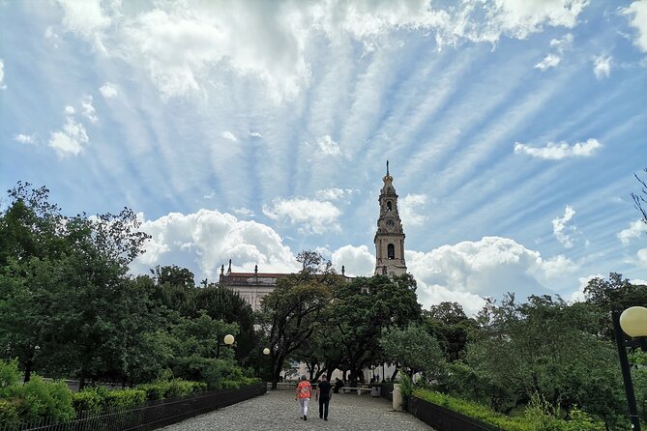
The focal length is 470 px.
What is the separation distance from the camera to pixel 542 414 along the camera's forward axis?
28.8ft

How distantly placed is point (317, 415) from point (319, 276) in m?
21.4

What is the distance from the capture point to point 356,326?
123 feet

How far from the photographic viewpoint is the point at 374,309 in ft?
121

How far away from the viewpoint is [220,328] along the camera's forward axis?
22562 mm

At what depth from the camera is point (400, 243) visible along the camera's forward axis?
246 feet

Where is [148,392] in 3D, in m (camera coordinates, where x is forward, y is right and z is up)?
(12.45, -4.68, -4.75)

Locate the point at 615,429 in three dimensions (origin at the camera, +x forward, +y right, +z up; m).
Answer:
(13.23, 8.31, -6.09)

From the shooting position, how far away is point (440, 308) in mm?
64375

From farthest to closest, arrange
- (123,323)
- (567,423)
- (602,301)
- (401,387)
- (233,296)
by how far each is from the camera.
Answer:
(602,301)
(233,296)
(401,387)
(123,323)
(567,423)

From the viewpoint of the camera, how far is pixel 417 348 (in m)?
28.1

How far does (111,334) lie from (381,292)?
27800mm

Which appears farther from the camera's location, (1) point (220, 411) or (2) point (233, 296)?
(2) point (233, 296)

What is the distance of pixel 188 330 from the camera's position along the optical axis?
22.9 meters

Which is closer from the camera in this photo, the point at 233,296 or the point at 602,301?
the point at 233,296

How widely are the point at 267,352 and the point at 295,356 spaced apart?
19.5 m

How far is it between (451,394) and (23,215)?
30241mm

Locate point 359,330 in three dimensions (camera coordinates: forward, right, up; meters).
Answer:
(36.47, 2.80, -8.98)

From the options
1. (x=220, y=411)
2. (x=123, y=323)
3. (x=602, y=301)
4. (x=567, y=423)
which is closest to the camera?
(x=567, y=423)

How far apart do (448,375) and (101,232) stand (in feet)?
70.8

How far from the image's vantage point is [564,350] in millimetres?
14492

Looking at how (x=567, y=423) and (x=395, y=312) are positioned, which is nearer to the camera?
(x=567, y=423)

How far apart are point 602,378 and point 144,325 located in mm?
13196
